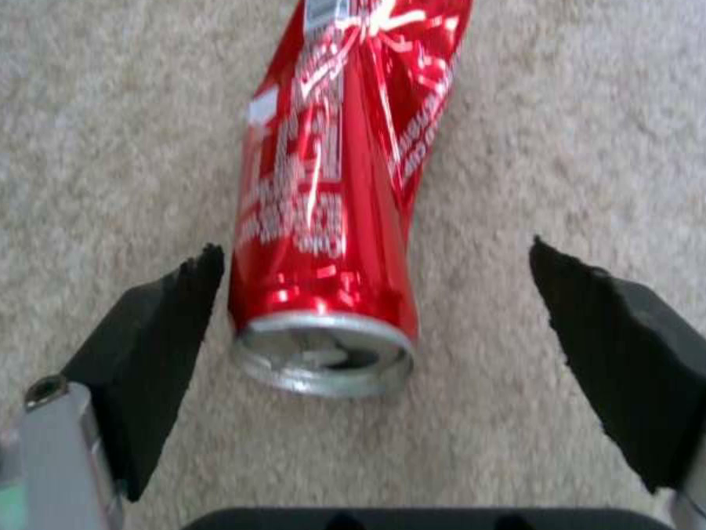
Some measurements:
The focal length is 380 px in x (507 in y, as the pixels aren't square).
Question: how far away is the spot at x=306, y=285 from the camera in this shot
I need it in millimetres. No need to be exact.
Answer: 93

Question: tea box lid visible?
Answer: no

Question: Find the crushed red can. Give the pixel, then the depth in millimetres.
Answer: x=341, y=189, 100 mm

